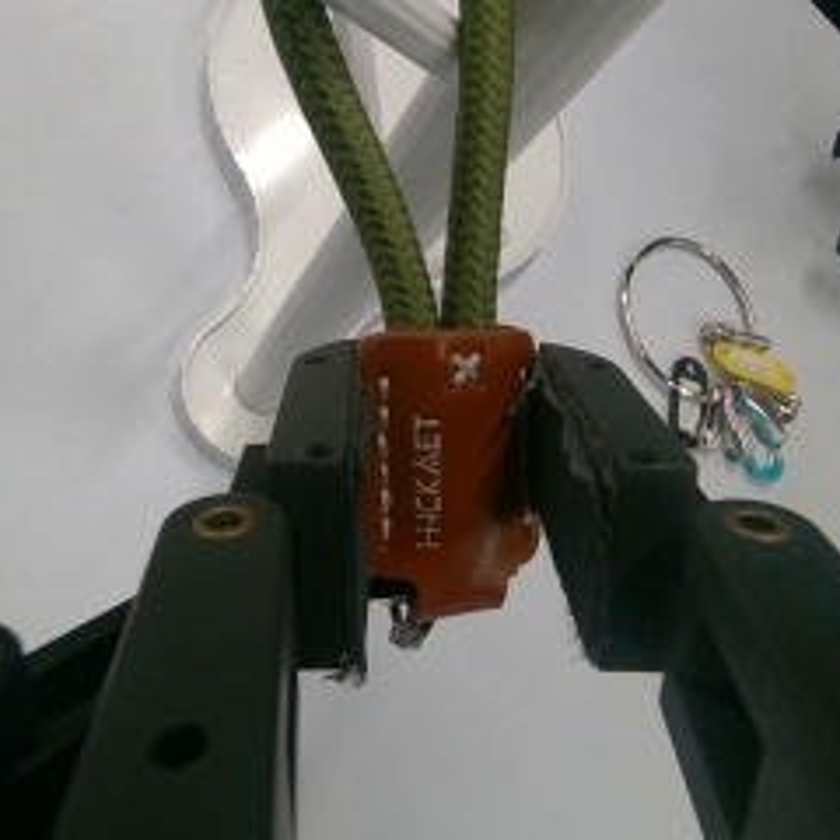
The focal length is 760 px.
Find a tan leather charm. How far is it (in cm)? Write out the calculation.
Pixel: (449, 523)
Opposite edges: (447, 330), (452, 614)
Size in the image = √((452 − 447)² + (614 − 330)²) = 284 px
Actual size ≈ 3.6 cm
Depth = focal length × actual size ÷ size in the image = 760 × 3.6 ÷ 284 = 9.6 cm
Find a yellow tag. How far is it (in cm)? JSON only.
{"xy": [750, 365], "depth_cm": 37.9}
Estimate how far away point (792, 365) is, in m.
0.410
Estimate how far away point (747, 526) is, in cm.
7.5
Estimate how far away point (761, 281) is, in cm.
41.6
